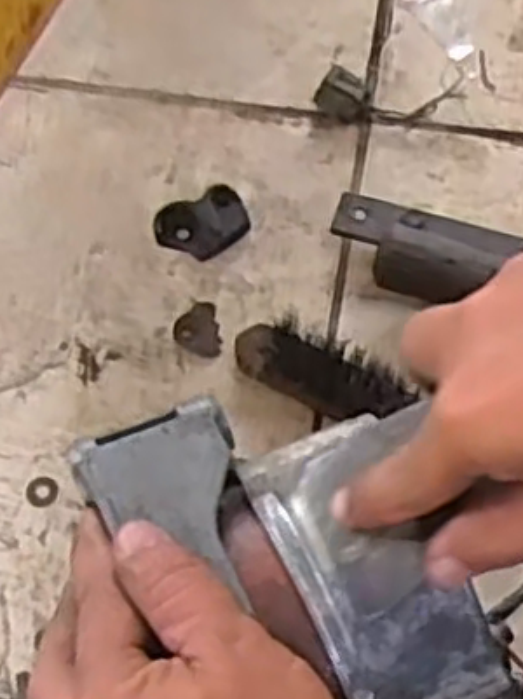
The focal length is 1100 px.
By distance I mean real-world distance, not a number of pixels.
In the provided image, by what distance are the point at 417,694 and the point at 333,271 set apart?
0.358m

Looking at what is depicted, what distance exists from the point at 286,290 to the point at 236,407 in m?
0.079

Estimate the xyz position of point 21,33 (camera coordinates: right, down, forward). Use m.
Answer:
(-0.124, -0.164, 0.609)

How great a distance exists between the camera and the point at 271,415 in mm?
630

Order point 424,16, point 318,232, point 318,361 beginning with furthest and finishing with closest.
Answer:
point 424,16, point 318,232, point 318,361

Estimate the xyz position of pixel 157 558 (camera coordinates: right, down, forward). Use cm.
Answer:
(-3.2, 6.5, 33.9)

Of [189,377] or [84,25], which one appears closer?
[189,377]

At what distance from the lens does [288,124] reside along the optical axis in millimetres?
724

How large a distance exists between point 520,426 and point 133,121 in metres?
0.502

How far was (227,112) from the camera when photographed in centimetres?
72.9

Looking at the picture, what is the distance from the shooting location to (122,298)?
669 mm

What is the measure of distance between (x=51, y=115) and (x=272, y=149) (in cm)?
14.3

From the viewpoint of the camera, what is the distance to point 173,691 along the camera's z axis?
0.308 m

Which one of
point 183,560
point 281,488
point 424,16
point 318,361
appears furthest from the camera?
point 424,16

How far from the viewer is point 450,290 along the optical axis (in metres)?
0.623

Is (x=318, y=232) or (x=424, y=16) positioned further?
(x=424, y=16)

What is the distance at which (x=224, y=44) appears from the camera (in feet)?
2.479

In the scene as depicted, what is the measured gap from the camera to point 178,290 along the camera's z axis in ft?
2.199

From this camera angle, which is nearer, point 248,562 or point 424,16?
point 248,562

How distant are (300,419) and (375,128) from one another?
0.209 meters

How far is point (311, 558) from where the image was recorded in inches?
14.12

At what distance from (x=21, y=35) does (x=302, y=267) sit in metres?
0.199

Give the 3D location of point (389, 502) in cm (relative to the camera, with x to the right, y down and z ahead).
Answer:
(3.9, 4.6, 32.7)
